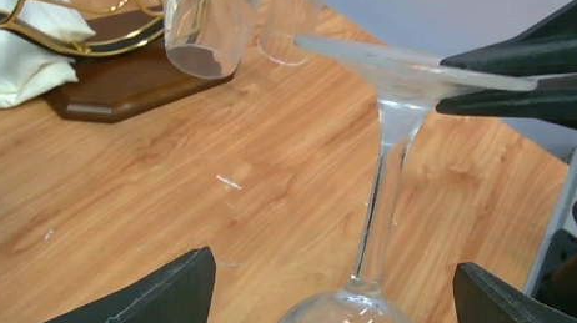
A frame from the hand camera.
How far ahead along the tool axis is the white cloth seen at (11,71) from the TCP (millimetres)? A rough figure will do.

Approximately 281 mm.

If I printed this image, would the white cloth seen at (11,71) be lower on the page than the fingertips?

No.

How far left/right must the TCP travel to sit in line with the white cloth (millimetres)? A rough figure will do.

Left 294 mm.

